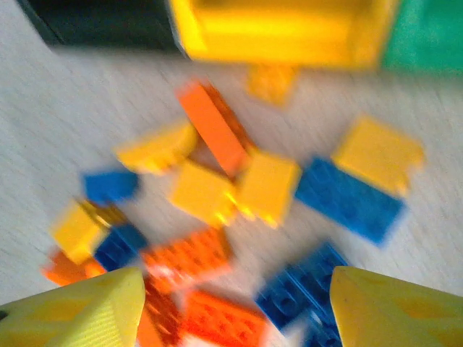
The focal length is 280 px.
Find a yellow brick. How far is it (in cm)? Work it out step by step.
Position in the image: (378, 155)
Endpoints: (345, 137), (409, 170)
Size in the image = √((409 − 345)² + (170 − 137)²) = 72 px
True size ≈ 3.9 cm
Depth = focal length × true size / size in the image = 280 × 3.9 / 72 = 15.2 cm
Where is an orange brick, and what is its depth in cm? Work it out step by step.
Position in the image: (214, 319)
Endpoints: (186, 312), (264, 331)
Size in the image = √((264 − 186)² + (331 − 312)²) = 80 px
True size ≈ 6.0 cm
Depth = focal length × true size / size in the image = 280 × 6.0 / 80 = 21.0 cm
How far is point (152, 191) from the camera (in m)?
0.235
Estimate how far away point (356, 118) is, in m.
0.192
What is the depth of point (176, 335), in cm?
21.5
